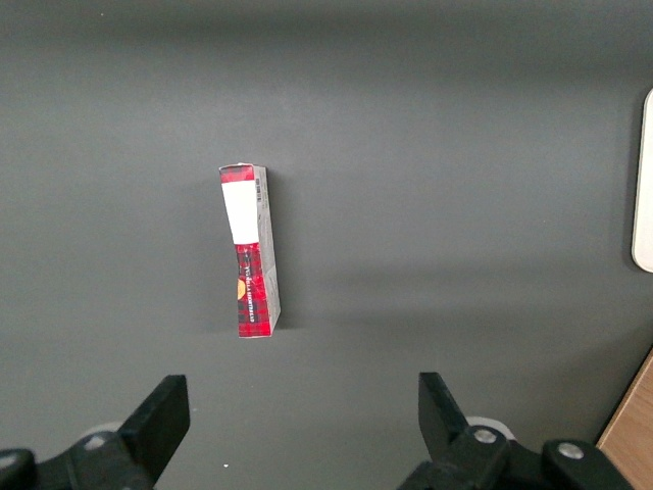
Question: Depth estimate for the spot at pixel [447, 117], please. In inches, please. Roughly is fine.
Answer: 20 inches

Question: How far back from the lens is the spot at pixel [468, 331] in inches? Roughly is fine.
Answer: 22 inches

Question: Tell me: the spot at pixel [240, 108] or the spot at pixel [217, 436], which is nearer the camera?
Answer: the spot at pixel [240, 108]

